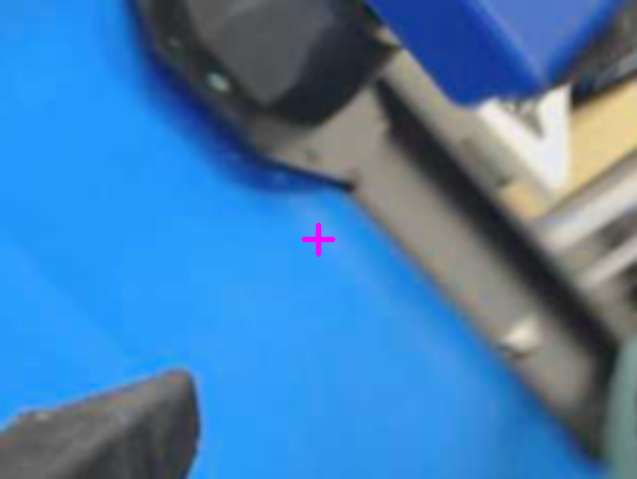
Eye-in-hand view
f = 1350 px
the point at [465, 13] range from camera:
27.8cm.
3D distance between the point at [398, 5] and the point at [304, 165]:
46.1cm.
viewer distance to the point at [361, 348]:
73.4cm.
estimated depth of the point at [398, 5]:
29.7cm.
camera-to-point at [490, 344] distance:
84.9cm.
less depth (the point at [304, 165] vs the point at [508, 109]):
The point at [304, 165].
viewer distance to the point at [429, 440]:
73.6cm.
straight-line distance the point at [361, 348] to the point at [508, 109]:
53.6cm.
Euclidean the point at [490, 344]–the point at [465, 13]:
58.7cm.
